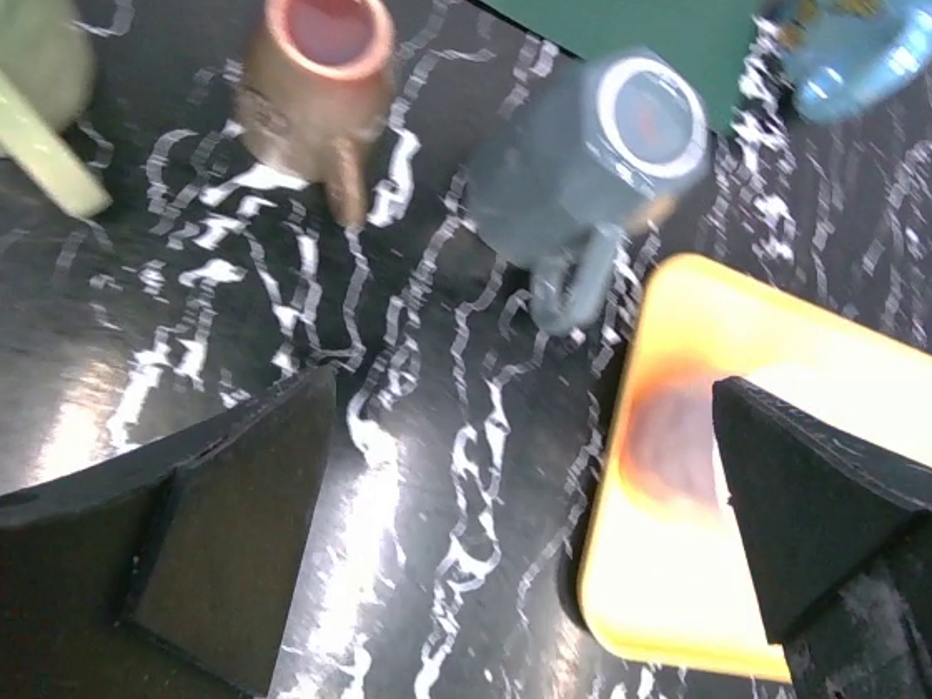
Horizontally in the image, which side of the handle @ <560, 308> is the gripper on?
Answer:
left
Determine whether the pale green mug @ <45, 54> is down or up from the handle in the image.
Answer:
up
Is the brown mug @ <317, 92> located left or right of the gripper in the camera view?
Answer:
left
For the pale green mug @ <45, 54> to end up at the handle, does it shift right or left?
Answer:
right
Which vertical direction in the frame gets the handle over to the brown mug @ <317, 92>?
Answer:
up
